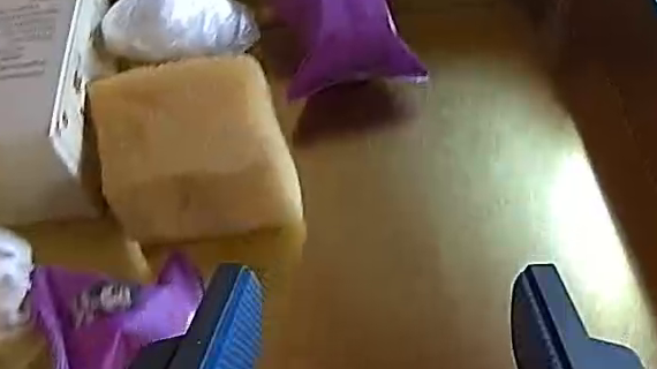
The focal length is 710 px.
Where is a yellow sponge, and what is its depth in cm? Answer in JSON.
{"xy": [191, 143], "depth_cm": 22.6}
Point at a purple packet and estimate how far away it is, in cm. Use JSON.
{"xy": [345, 29], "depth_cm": 27.2}
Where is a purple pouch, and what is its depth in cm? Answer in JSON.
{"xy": [96, 321], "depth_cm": 18.1}
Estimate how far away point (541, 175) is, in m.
0.271
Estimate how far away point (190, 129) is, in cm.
22.9
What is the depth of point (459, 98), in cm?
29.9
